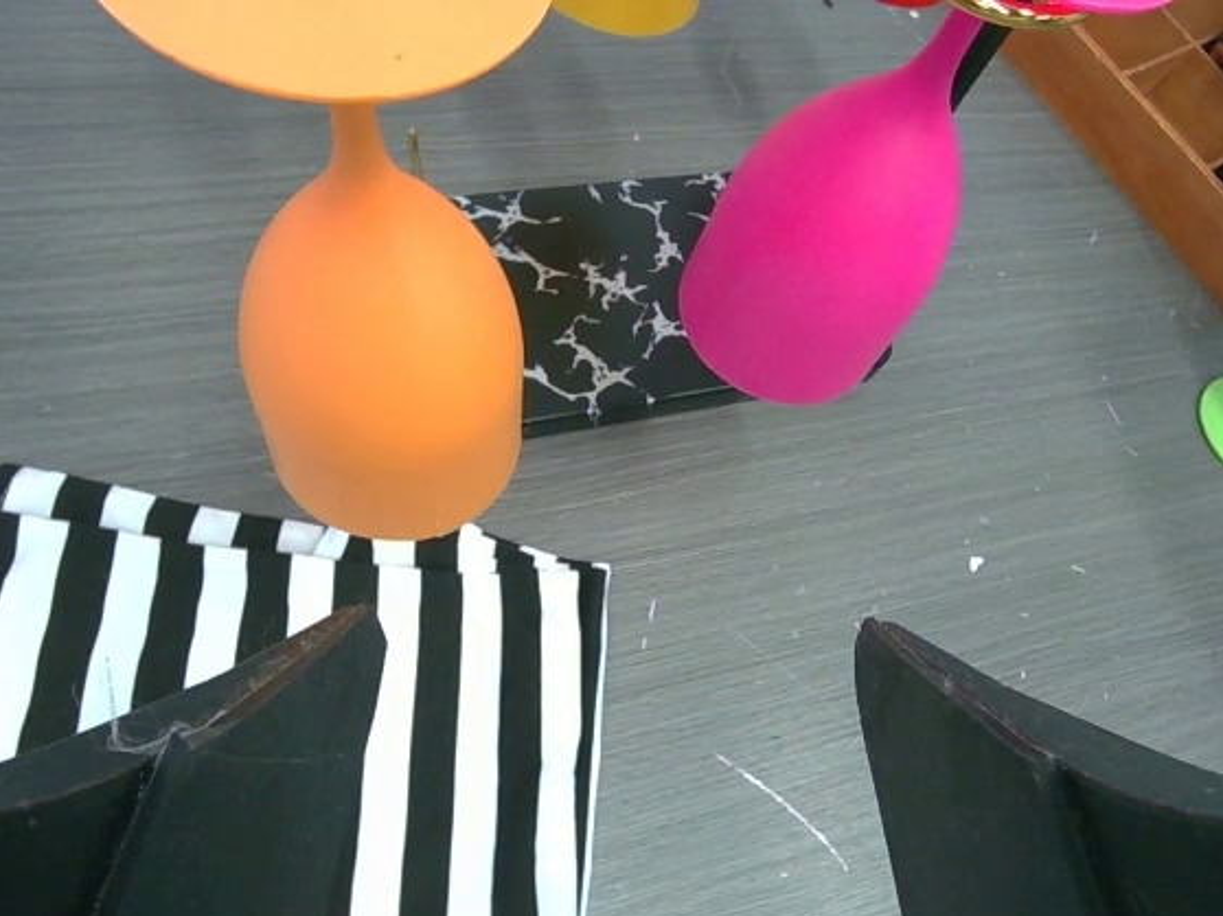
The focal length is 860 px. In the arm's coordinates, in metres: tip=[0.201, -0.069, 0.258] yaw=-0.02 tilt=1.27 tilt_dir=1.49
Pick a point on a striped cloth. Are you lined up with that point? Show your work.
Striped cloth: at (86, 601)
Going straight down, the gripper lands at: (516, 770)
Error right in the picture ≈ -0.183 m
Error up in the picture ≈ 0.062 m
Picture right, in the arm's axes = (cos(yaw), sin(yaw)) = (cos(-0.02), sin(-0.02)) = (1.000, -0.020)
Picture up, in the arm's axes = (-sin(yaw), cos(yaw)) = (0.020, 1.000)
Move = error right * picture right + error up * picture up = -0.183 * (1.000, -0.020) + 0.062 * (0.020, 1.000) = (-0.182, 0.066) m
Target = tip + move = (0.201, -0.069) + (-0.182, 0.066) = (0.019, -0.003) m
Length of the move = sqrt((-0.182)^2 + 0.066^2) = 0.194 m
Lined up (within 0.02 m)? 0.194 >= 0.02, so no
